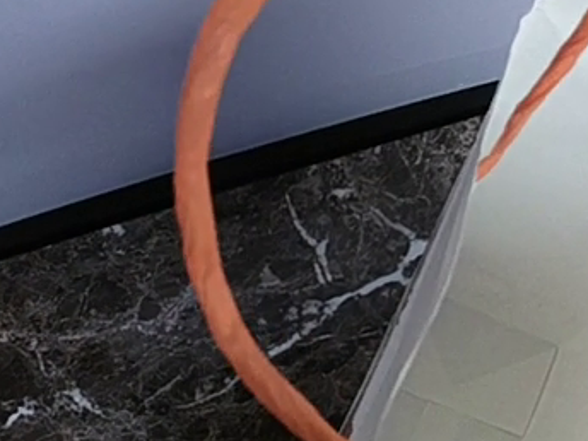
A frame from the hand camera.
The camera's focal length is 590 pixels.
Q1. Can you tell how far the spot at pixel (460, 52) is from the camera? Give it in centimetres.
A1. Approximately 40.8 centimetres

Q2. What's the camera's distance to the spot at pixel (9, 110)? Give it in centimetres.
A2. Approximately 33.0 centimetres

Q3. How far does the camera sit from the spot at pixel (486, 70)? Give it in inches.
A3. Approximately 17.3 inches

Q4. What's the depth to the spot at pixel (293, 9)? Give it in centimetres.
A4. Approximately 32.8 centimetres

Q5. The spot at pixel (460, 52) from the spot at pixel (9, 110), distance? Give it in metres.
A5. Approximately 0.315 metres

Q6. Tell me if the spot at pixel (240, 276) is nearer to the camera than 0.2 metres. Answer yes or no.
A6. No

